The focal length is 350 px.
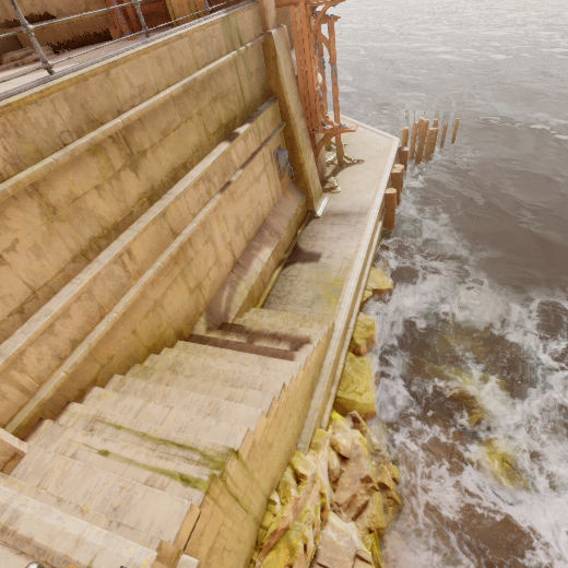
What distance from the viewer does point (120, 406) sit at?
4953mm

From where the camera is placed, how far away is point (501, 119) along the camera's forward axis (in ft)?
71.2

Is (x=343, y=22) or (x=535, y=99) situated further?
(x=343, y=22)

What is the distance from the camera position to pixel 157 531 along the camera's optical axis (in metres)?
3.17

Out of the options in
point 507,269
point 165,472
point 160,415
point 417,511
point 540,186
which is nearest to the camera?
point 165,472

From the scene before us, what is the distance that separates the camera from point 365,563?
5657 mm

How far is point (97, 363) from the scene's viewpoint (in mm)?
5401

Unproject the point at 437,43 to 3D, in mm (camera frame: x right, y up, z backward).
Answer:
(16737, 25981, -38879)

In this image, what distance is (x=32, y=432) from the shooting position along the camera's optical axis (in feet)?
14.7

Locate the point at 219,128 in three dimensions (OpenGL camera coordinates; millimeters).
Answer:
(-1447, 3486, -8182)

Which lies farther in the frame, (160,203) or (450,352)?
(450,352)

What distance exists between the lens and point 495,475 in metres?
6.86

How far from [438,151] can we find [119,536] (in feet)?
72.6

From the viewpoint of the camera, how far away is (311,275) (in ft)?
33.3

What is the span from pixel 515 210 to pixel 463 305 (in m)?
7.03

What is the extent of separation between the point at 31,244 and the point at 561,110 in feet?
91.4

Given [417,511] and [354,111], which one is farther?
[354,111]

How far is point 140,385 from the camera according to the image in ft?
17.9

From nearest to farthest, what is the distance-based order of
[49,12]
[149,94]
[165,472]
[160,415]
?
[165,472]
[160,415]
[149,94]
[49,12]

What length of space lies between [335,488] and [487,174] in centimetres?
1684

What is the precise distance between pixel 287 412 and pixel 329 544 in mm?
2437

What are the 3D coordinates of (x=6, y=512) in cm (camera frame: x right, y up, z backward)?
(-254, -210, -318)

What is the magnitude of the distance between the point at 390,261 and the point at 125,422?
11002 mm
